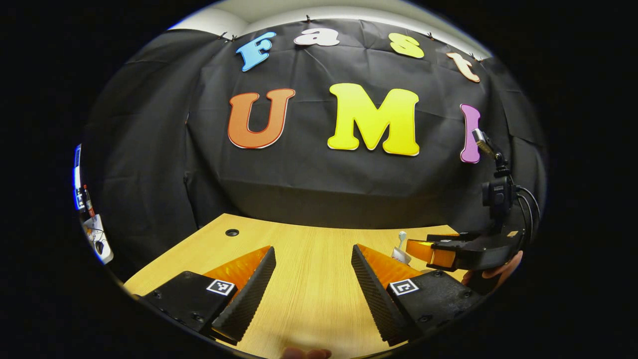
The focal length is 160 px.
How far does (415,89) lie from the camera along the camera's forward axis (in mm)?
438

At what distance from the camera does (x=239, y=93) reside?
50.3cm

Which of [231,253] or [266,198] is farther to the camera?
[266,198]

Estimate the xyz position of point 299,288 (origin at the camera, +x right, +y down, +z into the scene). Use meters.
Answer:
(-0.038, 0.258, 0.273)

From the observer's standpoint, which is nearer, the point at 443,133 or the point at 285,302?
the point at 285,302

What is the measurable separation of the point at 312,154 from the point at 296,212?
23.5cm

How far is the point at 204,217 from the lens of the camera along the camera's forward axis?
0.582 metres

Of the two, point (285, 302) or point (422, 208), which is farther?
point (422, 208)

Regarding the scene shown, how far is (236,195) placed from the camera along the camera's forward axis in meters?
0.560

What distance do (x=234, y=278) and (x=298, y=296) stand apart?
0.256m

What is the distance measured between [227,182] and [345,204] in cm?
45.5

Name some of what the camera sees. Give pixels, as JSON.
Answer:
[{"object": "cup", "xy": [400, 257]}]

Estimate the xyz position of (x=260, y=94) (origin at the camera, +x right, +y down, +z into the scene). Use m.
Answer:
(-0.221, -0.389, 0.502)

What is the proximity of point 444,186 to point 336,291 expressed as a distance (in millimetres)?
585

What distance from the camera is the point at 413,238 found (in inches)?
18.47

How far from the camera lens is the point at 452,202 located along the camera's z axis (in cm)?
50.6

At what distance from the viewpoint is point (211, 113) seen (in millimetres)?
497

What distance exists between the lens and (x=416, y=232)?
513 millimetres
